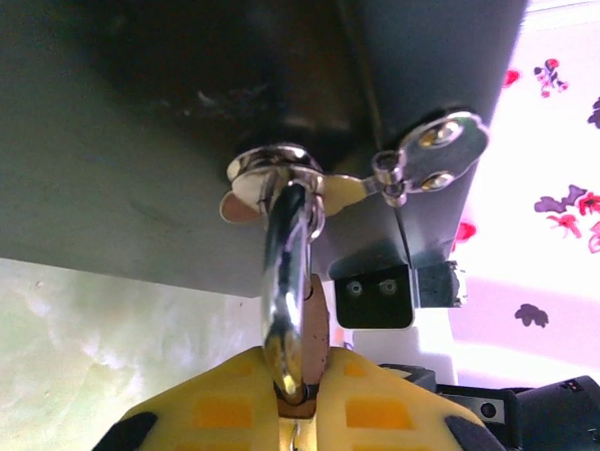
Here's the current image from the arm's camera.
What depth would a depth sensor at the camera report for the spot at pixel column 351, row 85?
[1] 107 millimetres [2] 57 millimetres [3] 30 millimetres [4] 201 millimetres
2

What depth would a depth sensor at the camera report for the spot at pixel column 260, row 130?
[1] 66 millimetres [2] 33 millimetres
1

What depth would a depth sensor at the camera report for the spot at pixel column 436, row 131?
[1] 68 millimetres [2] 39 millimetres [3] 118 millimetres [4] 207 millimetres
1

What depth would a depth sensor at the camera report for the spot at pixel column 80, row 73?
[1] 97 millimetres [2] 52 millimetres [3] 183 millimetres [4] 27 millimetres
2

What depth would a depth sensor at the camera report for the spot at pixel column 40, row 286?
[1] 78 millimetres [2] 119 millimetres [3] 279 millimetres [4] 182 millimetres
2

What depth would a depth sensor at the camera report for the spot at pixel column 342, row 147?
[1] 72 millimetres [2] 50 millimetres
1

How far away does the spot at pixel column 241, row 368 sit from the point where this was shot?
[1] 80 millimetres [2] 122 millimetres [3] 184 millimetres [4] 53 millimetres
1

How far is it from the spot at pixel column 40, row 286 over to the spot at pixel column 241, row 368?
[1] 174 millimetres [2] 54 millimetres [3] 118 millimetres [4] 79 millimetres
4

